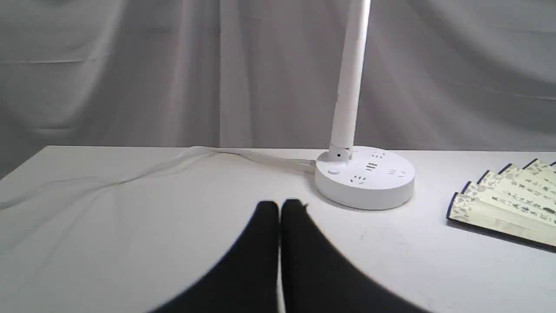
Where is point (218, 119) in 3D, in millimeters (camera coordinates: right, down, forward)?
(-206, -54, 1464)

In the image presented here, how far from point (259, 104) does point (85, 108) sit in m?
0.670

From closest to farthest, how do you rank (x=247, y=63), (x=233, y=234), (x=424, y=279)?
1. (x=424, y=279)
2. (x=233, y=234)
3. (x=247, y=63)

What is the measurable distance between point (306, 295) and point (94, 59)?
1559 millimetres

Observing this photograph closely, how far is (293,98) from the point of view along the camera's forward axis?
1.422m

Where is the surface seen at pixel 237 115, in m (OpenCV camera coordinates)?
(-0.134, -0.068, 1.454)

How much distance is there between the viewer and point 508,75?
1437 millimetres

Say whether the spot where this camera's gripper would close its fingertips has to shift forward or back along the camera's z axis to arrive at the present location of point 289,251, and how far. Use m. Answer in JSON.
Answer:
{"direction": "back", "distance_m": 0.034}

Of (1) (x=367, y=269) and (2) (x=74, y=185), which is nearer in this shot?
(1) (x=367, y=269)

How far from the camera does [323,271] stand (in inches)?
3.01

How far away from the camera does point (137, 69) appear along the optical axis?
1.442 meters

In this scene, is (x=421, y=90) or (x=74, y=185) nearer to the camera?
(x=74, y=185)

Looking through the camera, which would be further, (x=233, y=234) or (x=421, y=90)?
(x=421, y=90)

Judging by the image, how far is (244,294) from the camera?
0.067 metres

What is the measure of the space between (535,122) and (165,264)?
1.529 m

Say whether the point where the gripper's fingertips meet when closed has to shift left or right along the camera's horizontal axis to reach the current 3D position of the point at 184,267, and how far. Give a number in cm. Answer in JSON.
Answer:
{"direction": "left", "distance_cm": 9.7}

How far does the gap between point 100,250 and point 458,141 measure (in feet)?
4.619

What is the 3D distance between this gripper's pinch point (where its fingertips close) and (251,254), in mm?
39

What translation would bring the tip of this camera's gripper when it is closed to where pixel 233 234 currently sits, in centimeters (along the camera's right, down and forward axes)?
(-5.0, 9.2, 35.2)

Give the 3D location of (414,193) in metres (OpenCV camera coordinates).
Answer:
(0.201, 0.085, 0.560)

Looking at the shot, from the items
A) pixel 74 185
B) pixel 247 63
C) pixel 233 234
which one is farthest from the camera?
pixel 247 63

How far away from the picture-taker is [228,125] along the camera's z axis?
4.813 ft

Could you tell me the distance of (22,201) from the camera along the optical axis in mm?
544

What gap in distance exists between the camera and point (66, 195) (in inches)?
21.99

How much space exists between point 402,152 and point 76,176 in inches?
21.17

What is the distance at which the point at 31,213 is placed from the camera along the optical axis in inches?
20.34

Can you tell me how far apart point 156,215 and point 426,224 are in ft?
1.126
